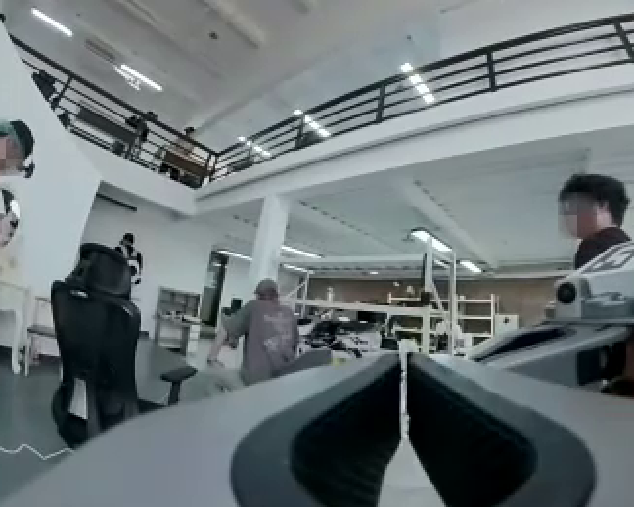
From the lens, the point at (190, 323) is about 561 cm away.
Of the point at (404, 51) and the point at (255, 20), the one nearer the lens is the point at (404, 51).
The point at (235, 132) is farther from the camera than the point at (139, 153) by 100 cm.
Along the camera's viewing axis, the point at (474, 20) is 234 cm out.
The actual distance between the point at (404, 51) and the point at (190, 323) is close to 574 cm.
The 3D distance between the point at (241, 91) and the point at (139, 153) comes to 202 cm.
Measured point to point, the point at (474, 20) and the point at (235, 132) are 463 cm apart.
